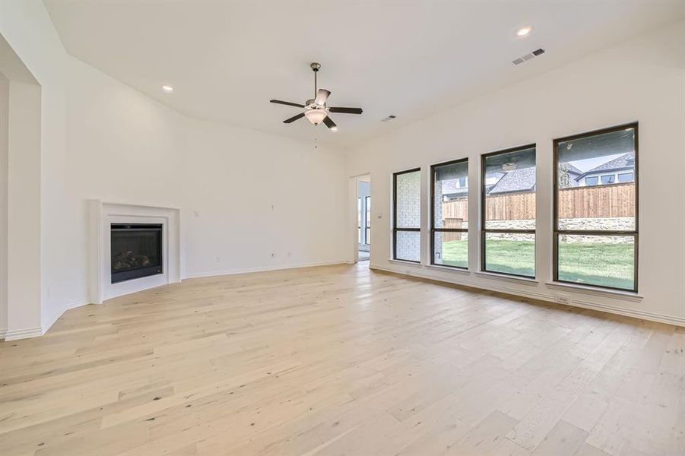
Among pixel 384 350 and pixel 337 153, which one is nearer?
pixel 384 350

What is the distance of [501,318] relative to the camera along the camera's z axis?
3391 millimetres

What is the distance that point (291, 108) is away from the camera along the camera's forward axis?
536 centimetres

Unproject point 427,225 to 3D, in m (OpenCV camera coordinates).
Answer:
(1.78, -0.06, 5.94)

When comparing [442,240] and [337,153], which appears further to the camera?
[337,153]

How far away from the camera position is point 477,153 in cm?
504

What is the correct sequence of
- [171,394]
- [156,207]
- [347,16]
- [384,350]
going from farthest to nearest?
[156,207], [347,16], [384,350], [171,394]

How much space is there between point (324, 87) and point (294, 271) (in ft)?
13.2

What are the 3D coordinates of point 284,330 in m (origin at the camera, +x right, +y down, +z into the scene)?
(-0.61, 1.08, 3.01)

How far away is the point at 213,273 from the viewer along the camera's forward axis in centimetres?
609

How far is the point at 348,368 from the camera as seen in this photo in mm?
2197

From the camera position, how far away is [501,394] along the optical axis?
6.11 ft

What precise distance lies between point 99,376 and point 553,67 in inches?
241

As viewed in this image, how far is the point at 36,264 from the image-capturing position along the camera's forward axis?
2834 millimetres

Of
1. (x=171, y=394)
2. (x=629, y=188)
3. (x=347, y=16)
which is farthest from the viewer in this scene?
(x=629, y=188)

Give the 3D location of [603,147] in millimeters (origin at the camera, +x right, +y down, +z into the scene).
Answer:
(3449, -1071, 3758)

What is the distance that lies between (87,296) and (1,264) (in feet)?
4.50

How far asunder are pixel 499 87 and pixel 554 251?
270cm

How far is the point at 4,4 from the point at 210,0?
1.53 meters

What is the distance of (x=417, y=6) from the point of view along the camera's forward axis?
2.83 m

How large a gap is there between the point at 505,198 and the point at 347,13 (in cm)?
365

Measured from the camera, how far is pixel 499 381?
2.02 metres
